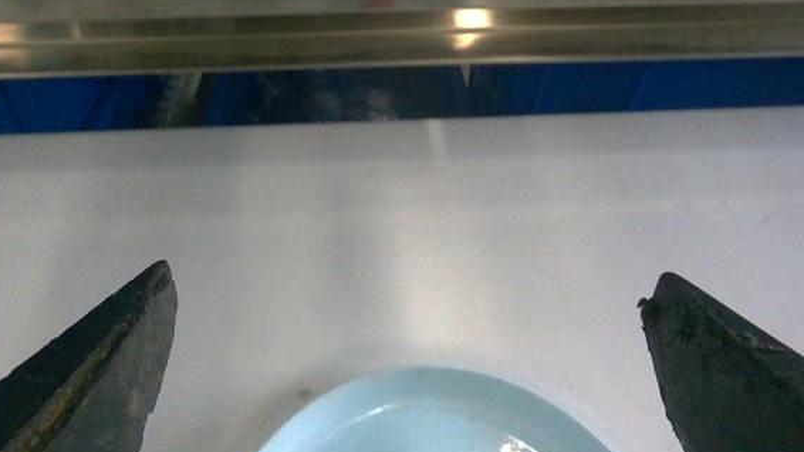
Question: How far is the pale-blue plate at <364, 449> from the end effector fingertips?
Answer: About 17.6 cm.

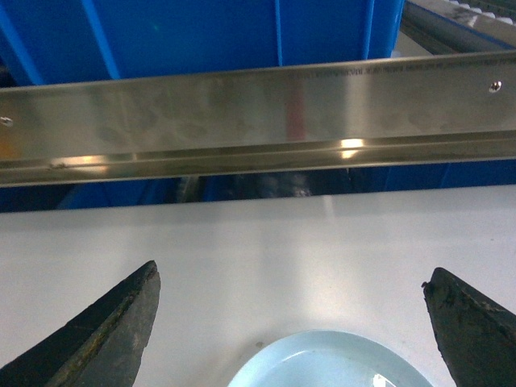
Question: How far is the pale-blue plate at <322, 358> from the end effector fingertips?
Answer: About 19.9 cm.

